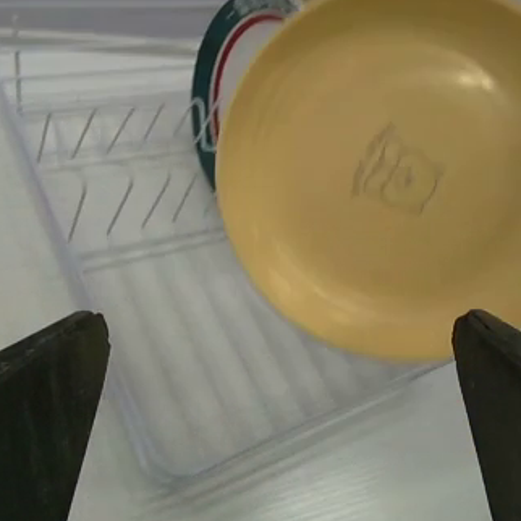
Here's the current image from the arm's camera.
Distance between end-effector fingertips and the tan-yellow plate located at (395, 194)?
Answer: About 20.4 cm.
